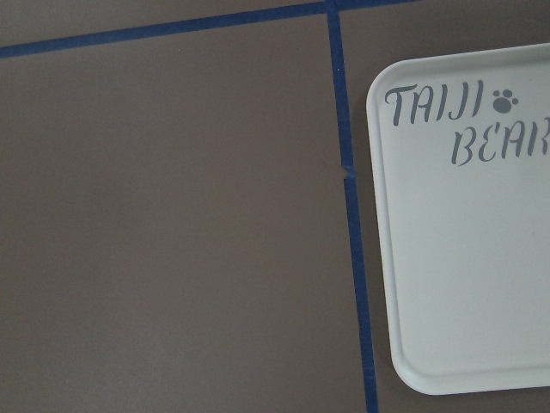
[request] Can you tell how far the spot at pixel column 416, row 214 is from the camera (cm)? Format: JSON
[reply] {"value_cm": 32.6}
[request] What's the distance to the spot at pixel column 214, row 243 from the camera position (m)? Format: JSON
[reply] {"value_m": 0.340}
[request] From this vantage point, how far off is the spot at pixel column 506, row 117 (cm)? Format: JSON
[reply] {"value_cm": 31.8}
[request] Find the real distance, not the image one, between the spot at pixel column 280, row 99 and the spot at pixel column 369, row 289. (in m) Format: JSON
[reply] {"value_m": 0.174}
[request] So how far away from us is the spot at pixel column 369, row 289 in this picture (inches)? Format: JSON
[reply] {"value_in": 13.1}
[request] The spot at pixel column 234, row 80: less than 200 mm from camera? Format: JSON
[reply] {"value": false}
